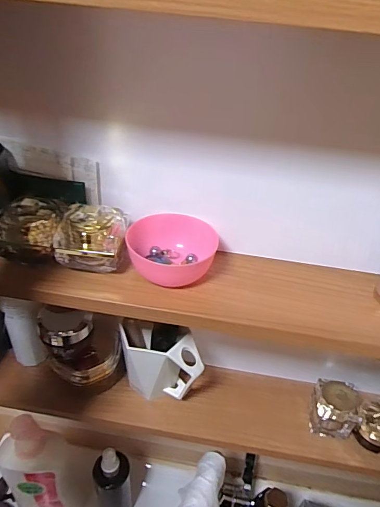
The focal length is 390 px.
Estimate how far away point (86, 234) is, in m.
0.360
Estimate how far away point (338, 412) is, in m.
0.447
